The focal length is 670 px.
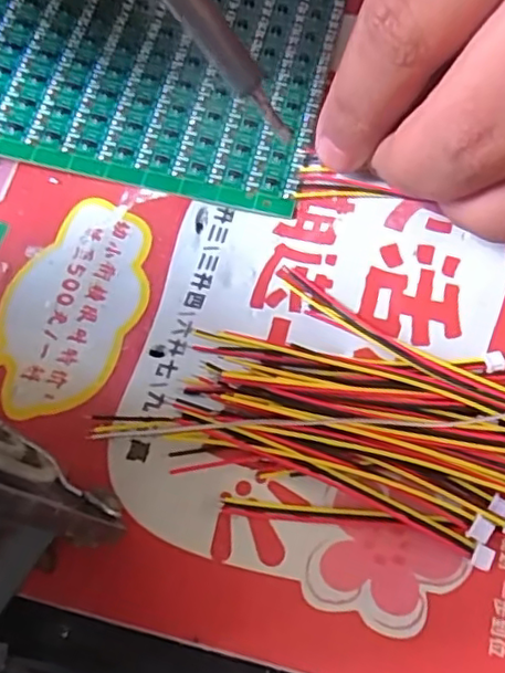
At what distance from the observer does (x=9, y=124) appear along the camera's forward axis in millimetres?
185

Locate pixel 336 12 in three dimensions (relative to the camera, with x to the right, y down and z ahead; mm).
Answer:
(25, -95, 199)

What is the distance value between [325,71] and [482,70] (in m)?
0.080

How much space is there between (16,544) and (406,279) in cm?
10.6

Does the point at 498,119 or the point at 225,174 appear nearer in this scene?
the point at 498,119

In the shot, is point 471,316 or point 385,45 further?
point 471,316

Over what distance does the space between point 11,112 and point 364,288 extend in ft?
0.351

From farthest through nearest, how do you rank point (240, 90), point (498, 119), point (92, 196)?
point (92, 196) > point (240, 90) > point (498, 119)

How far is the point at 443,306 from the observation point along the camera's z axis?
0.162 metres

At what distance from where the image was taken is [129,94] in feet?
0.621

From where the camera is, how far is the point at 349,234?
17.0cm

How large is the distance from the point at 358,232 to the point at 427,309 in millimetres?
27

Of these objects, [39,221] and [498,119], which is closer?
[498,119]

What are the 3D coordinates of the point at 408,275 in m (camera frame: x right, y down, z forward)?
(0.039, -0.015, 0.165)

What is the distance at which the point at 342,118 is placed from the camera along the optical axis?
0.508 ft

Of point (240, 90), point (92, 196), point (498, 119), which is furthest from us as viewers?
point (92, 196)

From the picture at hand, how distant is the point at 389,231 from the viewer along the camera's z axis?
0.557 feet

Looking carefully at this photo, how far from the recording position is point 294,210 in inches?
6.89

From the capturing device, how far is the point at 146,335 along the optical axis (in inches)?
6.40

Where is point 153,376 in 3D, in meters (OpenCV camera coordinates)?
(-0.023, 0.009, 0.156)

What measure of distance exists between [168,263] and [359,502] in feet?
0.251

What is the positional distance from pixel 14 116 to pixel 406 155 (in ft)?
0.355

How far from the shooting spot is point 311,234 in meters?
0.172
